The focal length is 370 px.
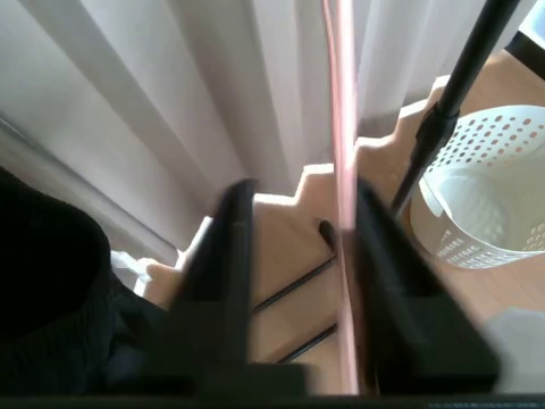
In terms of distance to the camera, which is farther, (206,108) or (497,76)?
(497,76)

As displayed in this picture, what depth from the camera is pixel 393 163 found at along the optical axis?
120.7 centimetres

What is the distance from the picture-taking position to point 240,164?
0.96 m

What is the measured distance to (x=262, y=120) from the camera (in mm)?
848

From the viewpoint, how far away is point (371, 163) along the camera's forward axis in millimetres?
1218

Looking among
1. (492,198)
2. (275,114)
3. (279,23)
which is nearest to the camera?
(279,23)

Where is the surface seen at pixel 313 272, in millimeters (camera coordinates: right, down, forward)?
(123, 203, 1110)

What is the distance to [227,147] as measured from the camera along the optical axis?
87.2cm

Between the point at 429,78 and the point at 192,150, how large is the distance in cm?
77.2

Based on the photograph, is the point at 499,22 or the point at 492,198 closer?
the point at 499,22

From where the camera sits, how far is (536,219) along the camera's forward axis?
0.98 m

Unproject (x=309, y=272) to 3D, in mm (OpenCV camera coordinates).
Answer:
(109, 203, 1110)

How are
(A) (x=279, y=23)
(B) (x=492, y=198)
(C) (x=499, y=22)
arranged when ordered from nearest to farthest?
(C) (x=499, y=22), (A) (x=279, y=23), (B) (x=492, y=198)

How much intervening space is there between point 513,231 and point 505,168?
18.1cm

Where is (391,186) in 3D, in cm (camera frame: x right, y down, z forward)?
(37.8, -5.6, 118.8)

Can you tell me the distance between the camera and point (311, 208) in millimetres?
1185

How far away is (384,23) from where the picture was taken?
783 millimetres

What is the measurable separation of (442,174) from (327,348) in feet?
2.00

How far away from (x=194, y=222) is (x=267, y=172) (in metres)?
0.25

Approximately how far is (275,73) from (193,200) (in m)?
0.41

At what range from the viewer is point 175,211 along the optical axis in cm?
96.4

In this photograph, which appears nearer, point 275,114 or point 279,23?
point 279,23

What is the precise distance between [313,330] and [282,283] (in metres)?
0.16
